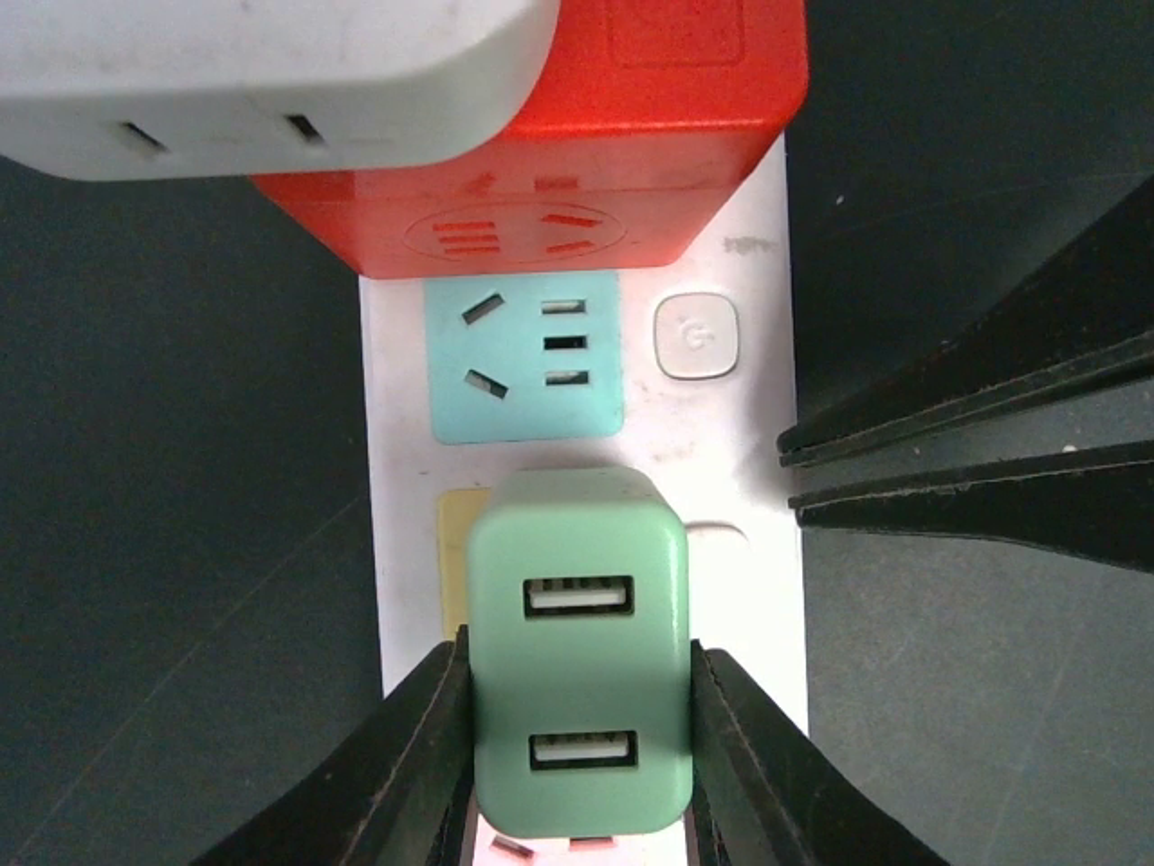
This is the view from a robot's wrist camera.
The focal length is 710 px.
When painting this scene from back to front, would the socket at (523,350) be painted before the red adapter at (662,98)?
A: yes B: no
A: yes
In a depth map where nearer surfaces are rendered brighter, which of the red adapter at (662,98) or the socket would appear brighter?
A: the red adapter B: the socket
A: the red adapter
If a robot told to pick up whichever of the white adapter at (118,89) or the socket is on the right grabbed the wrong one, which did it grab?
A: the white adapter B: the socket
A: the white adapter
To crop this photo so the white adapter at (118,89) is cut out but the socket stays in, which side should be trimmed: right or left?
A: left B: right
A: left
